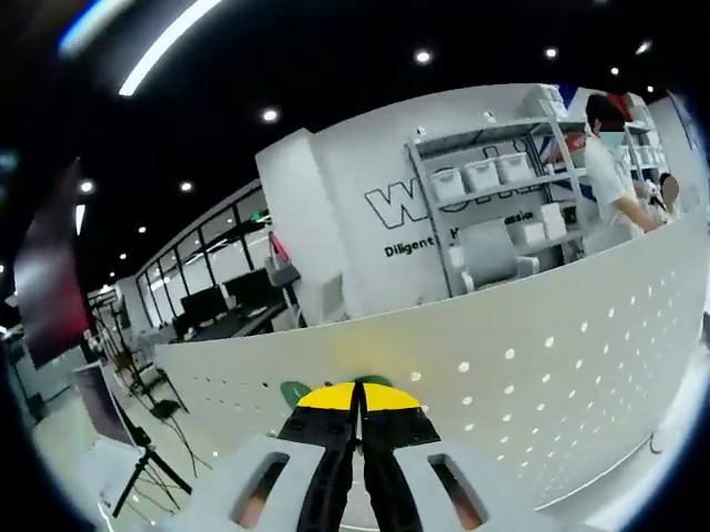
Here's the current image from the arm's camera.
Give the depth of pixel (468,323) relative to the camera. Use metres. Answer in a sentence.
Pixel (468,323) appears at a camera distance of 0.096 metres.
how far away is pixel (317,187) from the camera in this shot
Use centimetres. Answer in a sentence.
The z-distance from the camera to pixel (317,187) is 230.8 centimetres.
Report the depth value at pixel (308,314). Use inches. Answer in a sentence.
The distance between the lens and pixel (308,314) is 103.5 inches.
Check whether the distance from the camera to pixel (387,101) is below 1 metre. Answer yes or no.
No.
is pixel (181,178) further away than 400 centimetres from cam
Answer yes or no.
No.
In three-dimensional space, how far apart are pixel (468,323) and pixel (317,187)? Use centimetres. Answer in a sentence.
Measured point to point, pixel (468,323) and pixel (317,187) are 244.5 centimetres apart.
